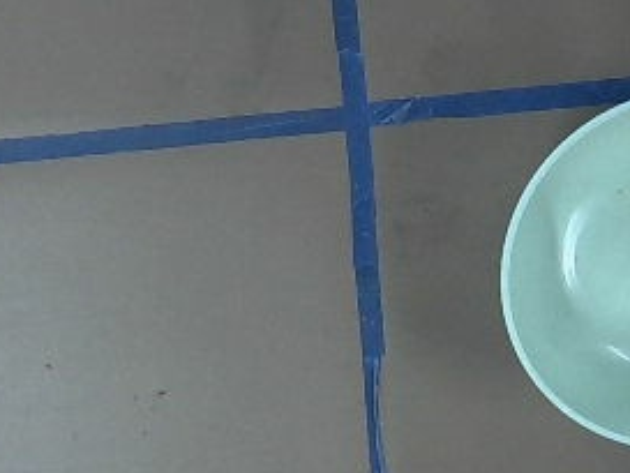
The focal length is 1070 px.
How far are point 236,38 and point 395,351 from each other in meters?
0.147

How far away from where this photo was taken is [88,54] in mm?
444

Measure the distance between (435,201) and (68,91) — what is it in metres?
0.158

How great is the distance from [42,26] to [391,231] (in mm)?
166

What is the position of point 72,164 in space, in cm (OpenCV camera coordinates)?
(-10.1, -3.0, 45.0)

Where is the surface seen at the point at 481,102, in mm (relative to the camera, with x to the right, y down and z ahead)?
(68, -55, 446)

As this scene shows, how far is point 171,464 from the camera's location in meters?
0.466

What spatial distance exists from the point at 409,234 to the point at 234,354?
0.298 ft

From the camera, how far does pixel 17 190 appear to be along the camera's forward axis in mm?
451

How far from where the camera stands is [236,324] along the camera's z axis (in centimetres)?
45.8

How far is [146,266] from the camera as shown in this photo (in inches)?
17.93

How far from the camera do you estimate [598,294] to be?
45.2 cm

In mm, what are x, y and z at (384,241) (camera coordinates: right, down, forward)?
(29, 2, 454)

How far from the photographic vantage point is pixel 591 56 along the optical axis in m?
0.444

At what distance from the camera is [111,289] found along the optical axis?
0.457 meters

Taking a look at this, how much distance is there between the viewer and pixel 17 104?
1.466 feet

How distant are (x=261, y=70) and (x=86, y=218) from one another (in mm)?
96

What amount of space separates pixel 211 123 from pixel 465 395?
15.9 centimetres
